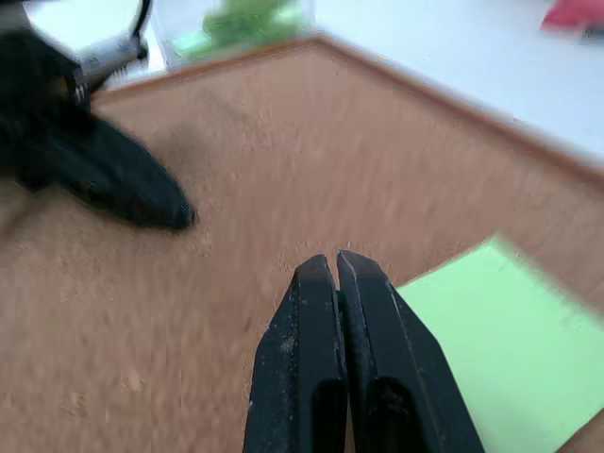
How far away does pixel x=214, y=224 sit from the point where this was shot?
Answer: 16 centimeters.
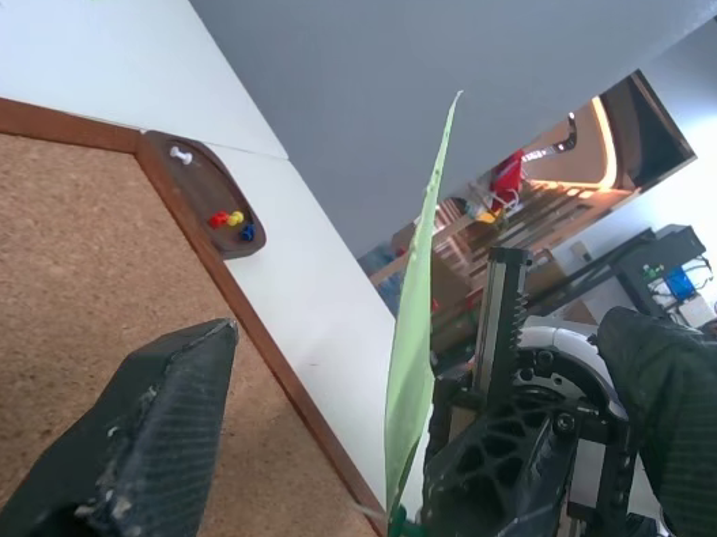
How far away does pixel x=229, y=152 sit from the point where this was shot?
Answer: 47 centimeters.
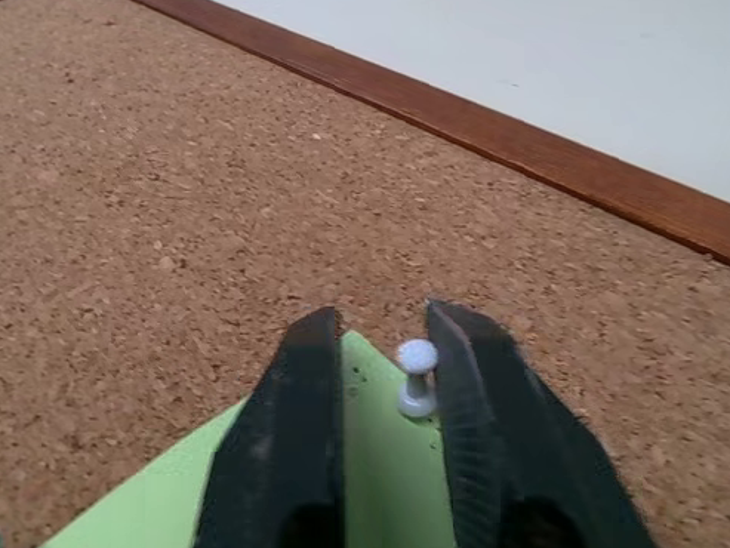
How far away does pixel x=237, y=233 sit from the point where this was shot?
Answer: 14 centimeters.
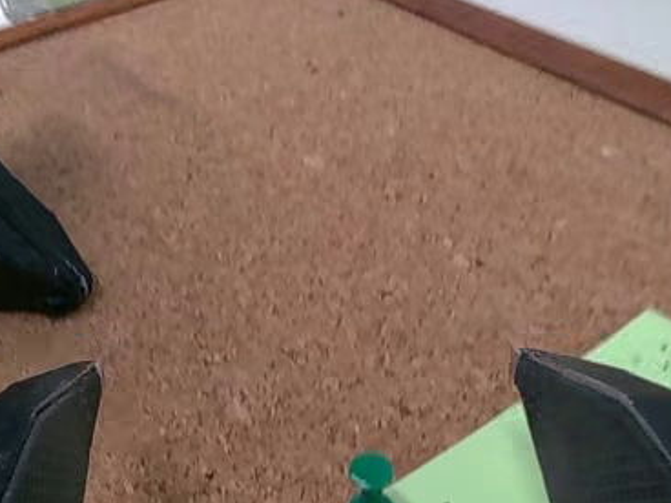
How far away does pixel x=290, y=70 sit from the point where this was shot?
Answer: 24 centimeters.
